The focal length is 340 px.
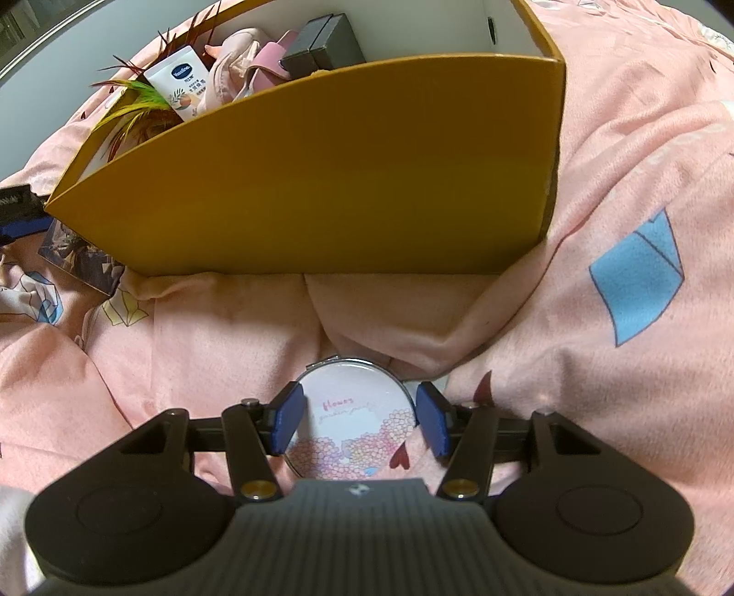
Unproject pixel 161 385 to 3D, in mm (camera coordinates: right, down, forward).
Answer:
(-126, 49, 187)

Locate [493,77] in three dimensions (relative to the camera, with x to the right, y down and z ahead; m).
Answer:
(0.034, -0.059, 0.069)

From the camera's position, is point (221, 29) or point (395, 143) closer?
point (395, 143)

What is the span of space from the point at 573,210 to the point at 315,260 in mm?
131

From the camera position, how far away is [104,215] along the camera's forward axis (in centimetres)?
16.2

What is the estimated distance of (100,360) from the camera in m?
0.213

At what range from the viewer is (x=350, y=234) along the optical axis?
0.153 meters

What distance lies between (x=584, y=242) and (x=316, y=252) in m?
0.127

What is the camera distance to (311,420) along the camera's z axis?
0.163 m

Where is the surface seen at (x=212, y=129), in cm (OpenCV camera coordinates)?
(-5.2, -6.2, 10.0)

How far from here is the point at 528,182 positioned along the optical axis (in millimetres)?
102

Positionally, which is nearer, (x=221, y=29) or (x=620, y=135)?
(x=620, y=135)

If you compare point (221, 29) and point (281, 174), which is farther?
point (221, 29)

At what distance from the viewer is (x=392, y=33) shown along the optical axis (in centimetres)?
22.2

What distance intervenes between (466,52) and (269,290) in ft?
0.838

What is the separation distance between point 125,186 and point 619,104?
0.293 meters

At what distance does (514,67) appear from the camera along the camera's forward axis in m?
0.064

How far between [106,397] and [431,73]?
0.835 ft

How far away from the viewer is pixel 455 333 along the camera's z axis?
0.490ft

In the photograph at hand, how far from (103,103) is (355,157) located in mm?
612

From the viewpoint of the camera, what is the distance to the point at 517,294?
139mm

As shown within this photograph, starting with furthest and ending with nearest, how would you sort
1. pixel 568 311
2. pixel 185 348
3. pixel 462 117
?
pixel 185 348
pixel 568 311
pixel 462 117

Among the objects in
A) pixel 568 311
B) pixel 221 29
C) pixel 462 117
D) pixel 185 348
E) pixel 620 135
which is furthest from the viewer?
pixel 221 29
